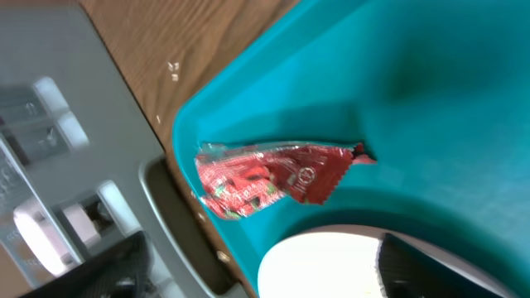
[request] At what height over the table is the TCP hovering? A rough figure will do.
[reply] I'd estimate 9 cm.
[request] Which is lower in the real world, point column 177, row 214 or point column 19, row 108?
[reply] It's point column 177, row 214.
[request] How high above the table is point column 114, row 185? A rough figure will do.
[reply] Its height is 6 cm.
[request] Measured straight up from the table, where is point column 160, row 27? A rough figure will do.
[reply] Its height is 0 cm.
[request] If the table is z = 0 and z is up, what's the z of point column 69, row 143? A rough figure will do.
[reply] It's 7 cm up.
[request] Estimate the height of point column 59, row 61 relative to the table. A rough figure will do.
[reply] It's 4 cm up.
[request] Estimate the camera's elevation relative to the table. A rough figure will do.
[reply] It's 15 cm up.
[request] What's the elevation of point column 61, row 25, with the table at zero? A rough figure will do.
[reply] Its height is 3 cm.
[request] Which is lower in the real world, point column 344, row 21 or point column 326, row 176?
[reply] It's point column 344, row 21.
